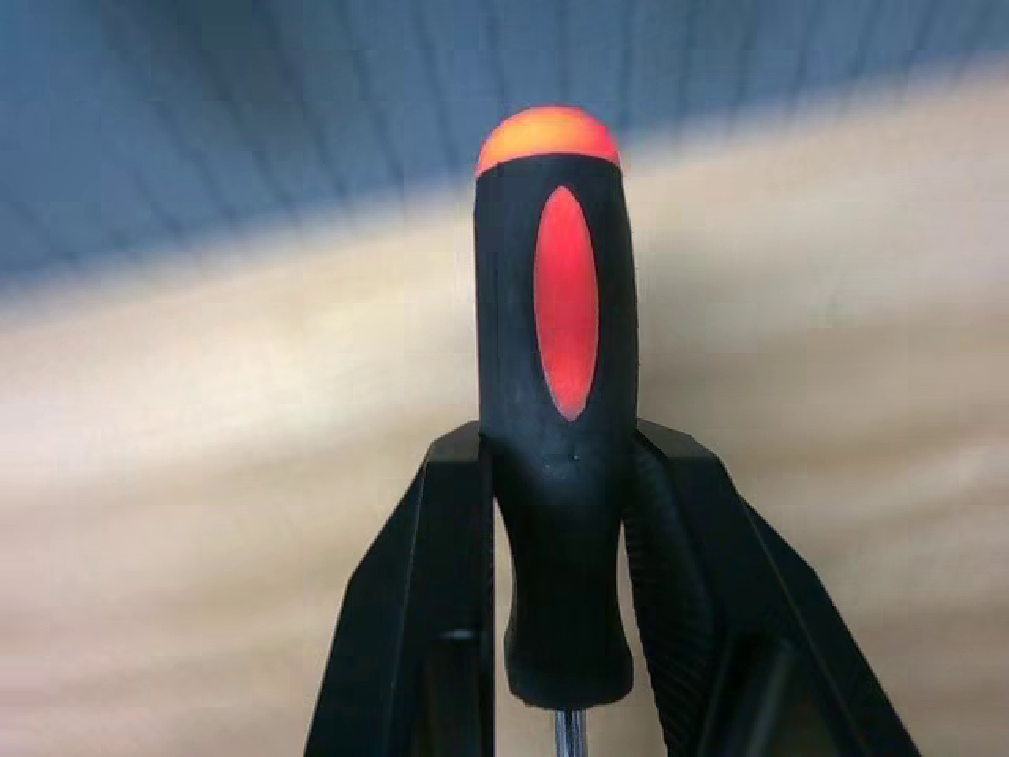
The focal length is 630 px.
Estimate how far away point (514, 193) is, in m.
0.086
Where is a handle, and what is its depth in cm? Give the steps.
Position in the image: (555, 264)
Endpoints: (550, 107), (569, 708)
Size in the image = √((569 − 550)² + (708 − 107)²) = 601 px
True size ≈ 8.6 cm
Depth = focal length × true size / size in the image = 630 × 8.6 / 601 = 9.0 cm
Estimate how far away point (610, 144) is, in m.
0.092
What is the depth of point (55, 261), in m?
0.273
